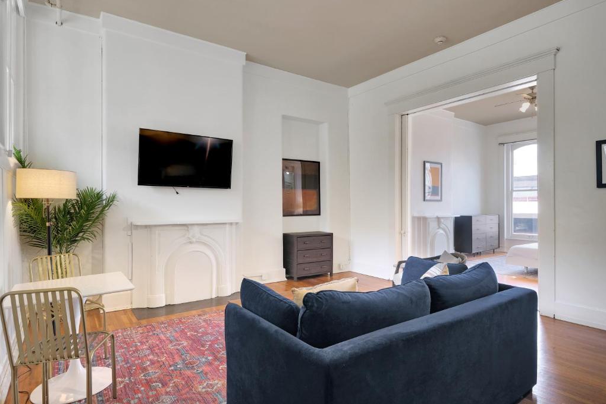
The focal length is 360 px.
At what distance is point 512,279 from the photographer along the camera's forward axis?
5.48 meters

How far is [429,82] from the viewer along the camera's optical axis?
4869mm

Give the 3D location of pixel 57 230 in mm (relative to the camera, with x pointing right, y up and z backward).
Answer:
(-2401, -282, -3500)

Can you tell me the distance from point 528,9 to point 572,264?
2.63 metres

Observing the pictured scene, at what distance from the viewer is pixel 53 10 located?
12.2 ft

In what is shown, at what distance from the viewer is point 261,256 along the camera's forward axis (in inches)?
208

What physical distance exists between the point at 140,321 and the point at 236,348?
2.33m

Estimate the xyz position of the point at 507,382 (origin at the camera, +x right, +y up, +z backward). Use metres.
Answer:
(1.15, -1.02, -2.01)

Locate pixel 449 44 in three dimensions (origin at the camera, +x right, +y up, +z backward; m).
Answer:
(1.84, 1.98, -4.50)

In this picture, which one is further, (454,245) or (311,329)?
(454,245)

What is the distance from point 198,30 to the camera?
4183 mm

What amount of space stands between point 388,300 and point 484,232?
7096mm

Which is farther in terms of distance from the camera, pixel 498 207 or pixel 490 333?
pixel 498 207

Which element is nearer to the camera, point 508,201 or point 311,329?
point 311,329

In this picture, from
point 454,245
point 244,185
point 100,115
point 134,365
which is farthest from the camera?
point 454,245

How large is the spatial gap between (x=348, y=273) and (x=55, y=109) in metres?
4.60

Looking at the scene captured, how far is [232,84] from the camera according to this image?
472 centimetres

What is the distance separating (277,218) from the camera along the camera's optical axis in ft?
17.8

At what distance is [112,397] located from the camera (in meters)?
2.21

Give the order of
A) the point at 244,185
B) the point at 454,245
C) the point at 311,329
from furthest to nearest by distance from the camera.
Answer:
1. the point at 454,245
2. the point at 244,185
3. the point at 311,329

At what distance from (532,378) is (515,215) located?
704 centimetres

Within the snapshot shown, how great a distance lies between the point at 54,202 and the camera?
3651mm

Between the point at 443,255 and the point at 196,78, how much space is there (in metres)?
3.51
